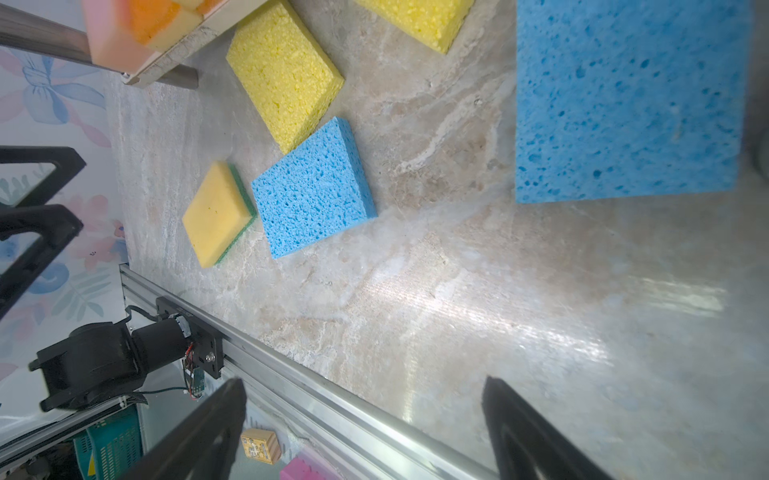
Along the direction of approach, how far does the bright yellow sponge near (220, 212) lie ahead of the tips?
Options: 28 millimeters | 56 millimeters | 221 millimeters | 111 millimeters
221 millimeters
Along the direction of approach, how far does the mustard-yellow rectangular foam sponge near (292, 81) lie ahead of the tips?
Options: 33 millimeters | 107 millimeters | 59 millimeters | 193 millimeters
193 millimeters
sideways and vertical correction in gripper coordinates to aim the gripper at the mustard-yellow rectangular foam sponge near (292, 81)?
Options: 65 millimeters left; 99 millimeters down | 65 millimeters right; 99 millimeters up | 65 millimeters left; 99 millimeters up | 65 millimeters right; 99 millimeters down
65 millimeters left; 99 millimeters up
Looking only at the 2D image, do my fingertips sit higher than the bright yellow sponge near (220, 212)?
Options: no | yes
no
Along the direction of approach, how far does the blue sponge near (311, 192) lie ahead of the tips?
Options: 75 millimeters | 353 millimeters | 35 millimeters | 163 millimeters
163 millimeters
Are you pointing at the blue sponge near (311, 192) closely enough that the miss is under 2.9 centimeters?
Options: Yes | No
No
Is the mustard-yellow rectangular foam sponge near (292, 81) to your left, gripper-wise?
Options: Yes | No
Yes
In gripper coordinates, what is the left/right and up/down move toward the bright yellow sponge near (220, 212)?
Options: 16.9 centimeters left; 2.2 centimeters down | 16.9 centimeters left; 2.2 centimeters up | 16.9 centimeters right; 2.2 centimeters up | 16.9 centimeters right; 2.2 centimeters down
16.9 centimeters left; 2.2 centimeters down
